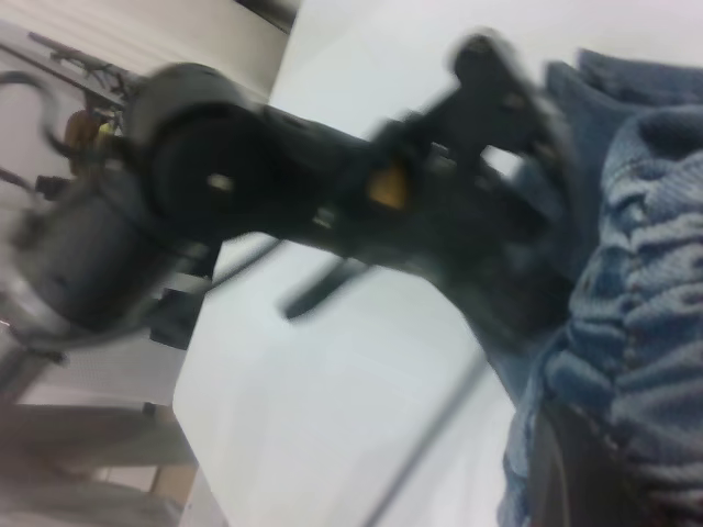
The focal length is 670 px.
<question>Check: the point at [326, 463] nearer than 44 inches to camera? Answer yes or no.</question>
<answer>yes</answer>
<question>Compare the depth of the point at [525, 53] and the point at [118, 19]. Which is farther?</question>
<answer>point at [118, 19]</answer>
<question>What depth would a depth sensor at the camera report for the point at [231, 505], in inches?</question>
<answer>28</answer>
<question>Find the distance between the point at [321, 437] and the camera. Give it in inches.</question>
<answer>23</answer>
<question>How far from the camera would you say the point at [29, 58] is, in inches?</question>
<answer>94</answer>
<question>what depth is the point at [488, 450] at
Give it in inches.</question>
<answer>17</answer>
